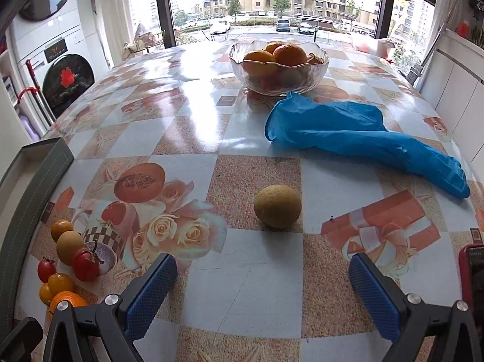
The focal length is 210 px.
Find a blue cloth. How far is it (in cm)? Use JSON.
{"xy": [399, 149], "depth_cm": 13.8}
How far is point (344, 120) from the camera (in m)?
0.17
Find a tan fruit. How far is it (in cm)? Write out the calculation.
Pixel: (277, 205)
Edge pixels: (254, 206), (301, 206)
Apparent size = 301 - 254 = 47 px
True size ≈ 2.7 cm
Depth = focal length × true size / apparent size = 210 × 2.7 / 47 = 12.1 cm
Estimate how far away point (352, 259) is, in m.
0.10
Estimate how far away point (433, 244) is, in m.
0.11
